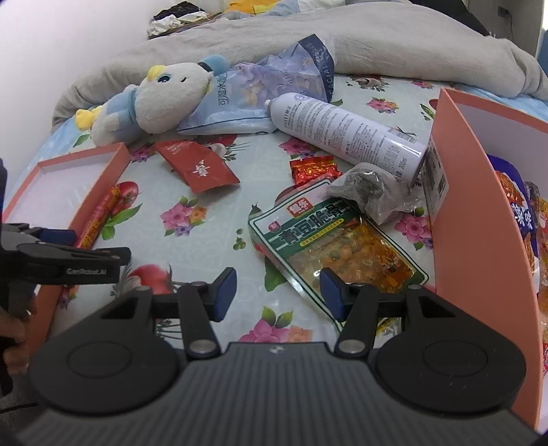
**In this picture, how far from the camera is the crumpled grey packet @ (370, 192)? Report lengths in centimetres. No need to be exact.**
22

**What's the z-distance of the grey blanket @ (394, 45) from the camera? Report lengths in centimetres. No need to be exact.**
42

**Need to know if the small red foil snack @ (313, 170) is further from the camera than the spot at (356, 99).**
No.

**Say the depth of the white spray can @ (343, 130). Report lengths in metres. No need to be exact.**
0.27

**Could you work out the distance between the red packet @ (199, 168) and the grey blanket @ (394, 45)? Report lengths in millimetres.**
482

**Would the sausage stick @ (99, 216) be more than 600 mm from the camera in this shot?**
No.

